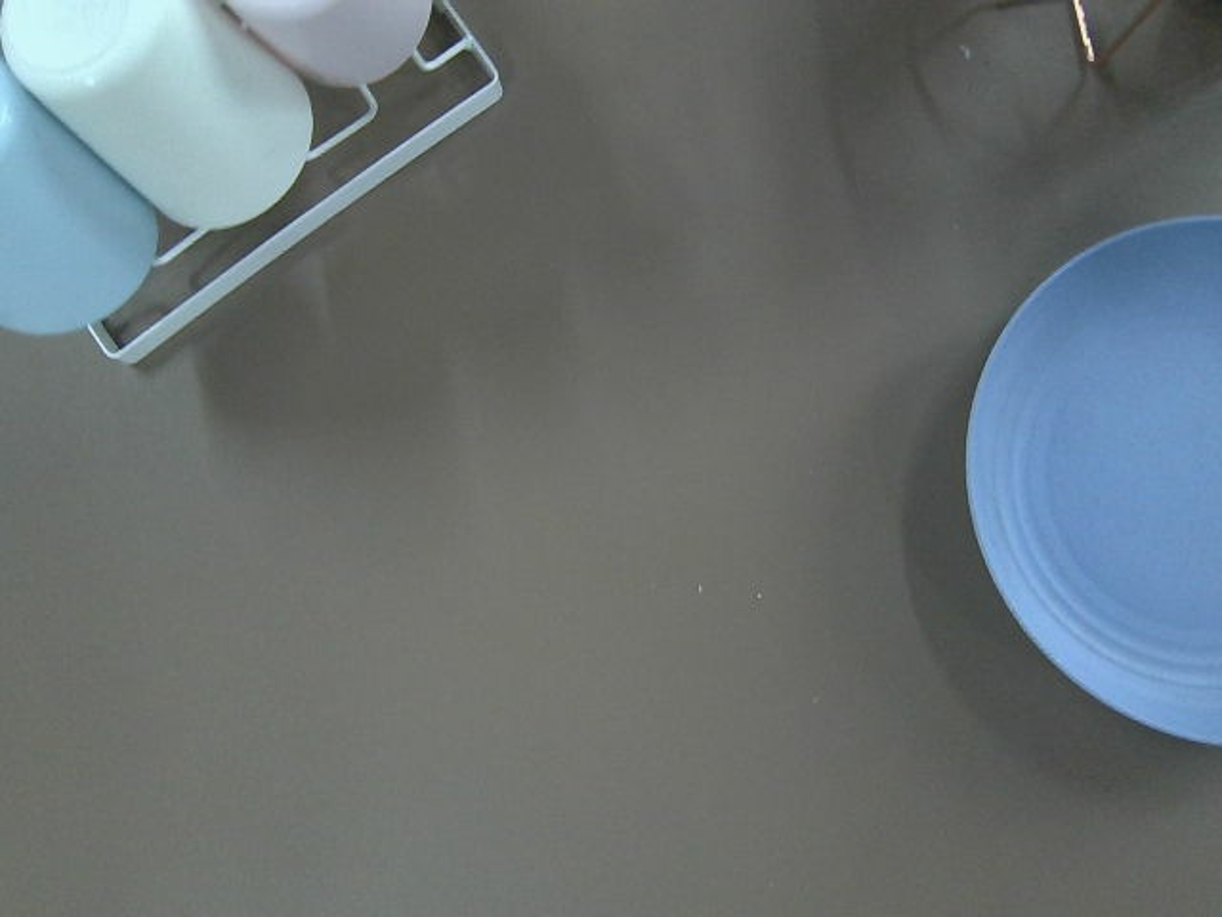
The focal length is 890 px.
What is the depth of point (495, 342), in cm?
42.6
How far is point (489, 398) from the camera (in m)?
0.424
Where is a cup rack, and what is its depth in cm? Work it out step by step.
Pixel: (201, 266)
Opposite edges: (92, 331), (478, 41)
Size in pixels = √((478 - 92)² + (331 - 41)²) = 483 px
Actual size ≈ 23.5 cm
Depth = focal length · actual size / size in pixels = 890 · 23.5 / 483 = 43.3 cm
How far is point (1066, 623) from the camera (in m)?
0.392
